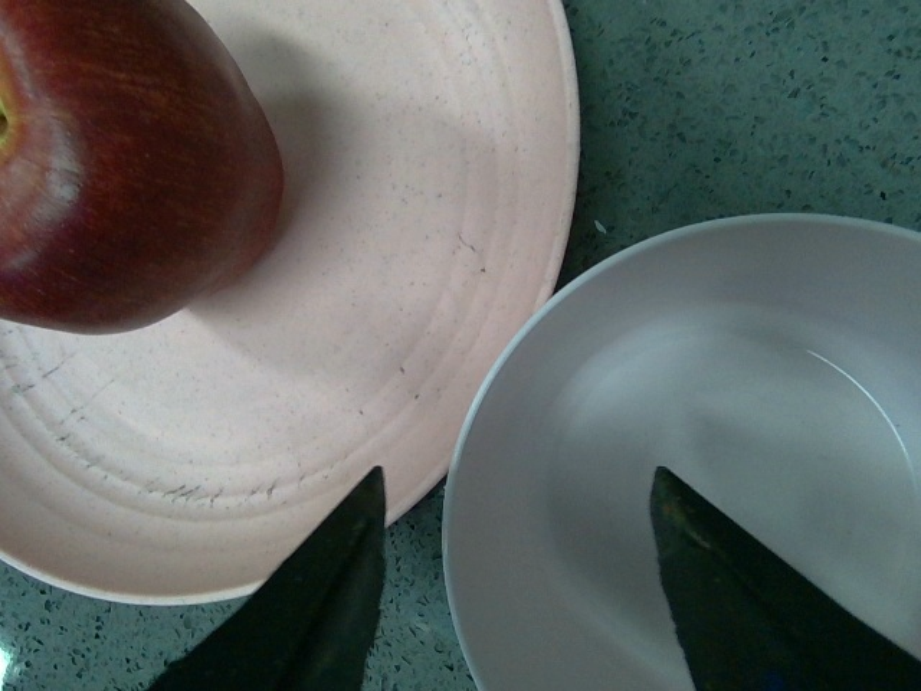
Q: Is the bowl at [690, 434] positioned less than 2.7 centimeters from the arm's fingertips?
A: No.
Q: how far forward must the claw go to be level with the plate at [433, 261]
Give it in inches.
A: 3.0 inches.
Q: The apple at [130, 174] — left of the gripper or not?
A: Yes.
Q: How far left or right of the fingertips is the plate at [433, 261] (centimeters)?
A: Left: 1.6 centimeters.
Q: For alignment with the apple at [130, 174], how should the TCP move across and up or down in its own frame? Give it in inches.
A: Left: 2.8 inches, then up: 1.8 inches.
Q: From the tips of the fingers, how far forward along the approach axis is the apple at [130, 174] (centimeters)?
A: 3.4 centimeters.
